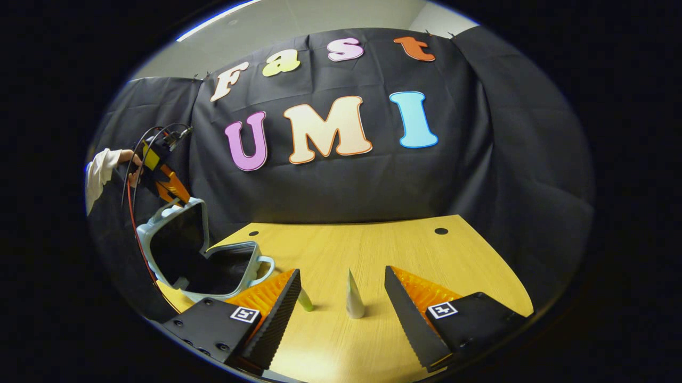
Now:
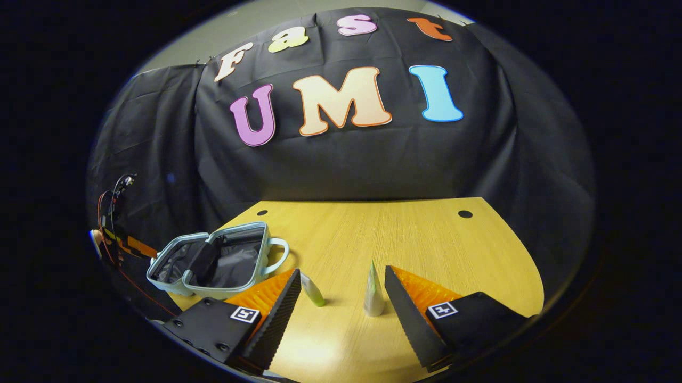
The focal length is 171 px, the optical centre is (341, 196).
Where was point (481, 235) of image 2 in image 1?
[456, 249]
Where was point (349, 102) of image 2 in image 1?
[334, 132]
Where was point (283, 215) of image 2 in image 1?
[273, 236]
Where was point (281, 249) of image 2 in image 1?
[268, 266]
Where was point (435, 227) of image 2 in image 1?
[412, 244]
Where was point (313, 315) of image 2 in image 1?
[303, 318]
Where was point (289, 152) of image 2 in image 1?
[279, 178]
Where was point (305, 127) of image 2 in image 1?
[294, 155]
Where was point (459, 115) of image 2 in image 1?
[434, 139]
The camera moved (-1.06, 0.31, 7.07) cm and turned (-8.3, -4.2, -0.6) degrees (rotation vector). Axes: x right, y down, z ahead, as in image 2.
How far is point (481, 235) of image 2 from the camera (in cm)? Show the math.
Match in image 1: (456, 249)
Lens distortion: too large to triangulate
Depth by eye ≈ 38.5 cm
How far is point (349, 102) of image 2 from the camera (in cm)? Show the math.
Match in image 1: (334, 132)
Lens distortion: too large to triangulate
Depth by eye ≈ 58.6 cm
